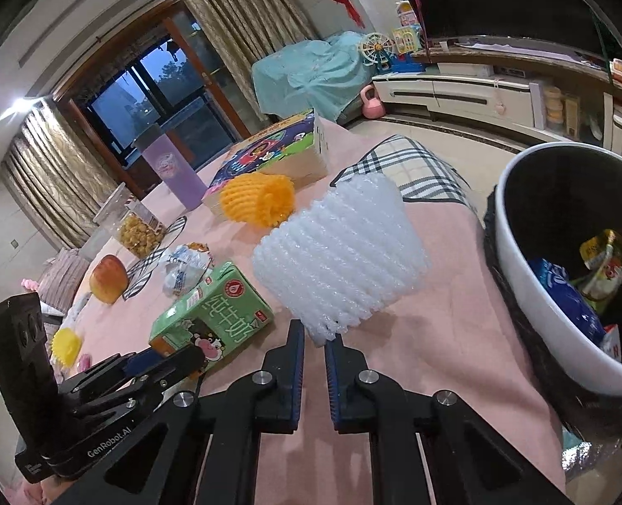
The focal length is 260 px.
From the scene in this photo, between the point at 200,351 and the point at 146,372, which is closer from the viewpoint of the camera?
the point at 146,372

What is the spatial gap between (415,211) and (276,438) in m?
0.192

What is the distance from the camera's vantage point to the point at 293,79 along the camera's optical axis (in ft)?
5.338

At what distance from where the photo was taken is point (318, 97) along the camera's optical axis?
5.002 ft

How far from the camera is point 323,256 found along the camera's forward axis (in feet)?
0.342

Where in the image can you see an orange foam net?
(260, 197)

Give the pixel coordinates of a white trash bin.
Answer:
(556,321)

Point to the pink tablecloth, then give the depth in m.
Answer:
(451, 308), 0.127 m

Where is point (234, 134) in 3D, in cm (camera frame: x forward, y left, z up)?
(341.6, 113.5, 176.7)

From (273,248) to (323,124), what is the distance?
0.474 meters

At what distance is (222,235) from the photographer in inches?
12.88

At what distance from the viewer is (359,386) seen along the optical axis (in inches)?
2.86

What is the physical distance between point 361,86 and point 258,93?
103.5 centimetres

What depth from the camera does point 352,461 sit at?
9.7 cm

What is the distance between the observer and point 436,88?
42.33 inches

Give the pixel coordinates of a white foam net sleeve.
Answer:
(341, 259)

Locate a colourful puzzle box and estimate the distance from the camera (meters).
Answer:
(272, 150), 0.332 meters

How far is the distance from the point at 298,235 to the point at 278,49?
109.10 inches

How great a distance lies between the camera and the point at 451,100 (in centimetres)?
104.4

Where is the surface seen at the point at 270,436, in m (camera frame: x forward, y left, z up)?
(0.125, 0.025, -0.110)

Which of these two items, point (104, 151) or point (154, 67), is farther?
point (154, 67)
